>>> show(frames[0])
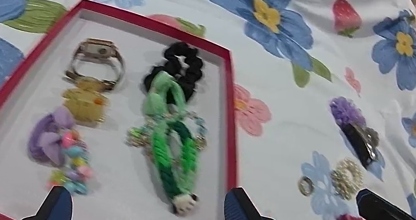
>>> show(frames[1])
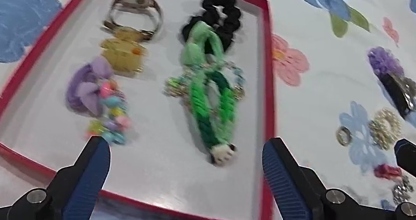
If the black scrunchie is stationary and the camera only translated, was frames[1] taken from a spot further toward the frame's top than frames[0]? No
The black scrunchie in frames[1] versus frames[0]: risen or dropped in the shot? Risen
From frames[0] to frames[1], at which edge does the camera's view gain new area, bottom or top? Bottom
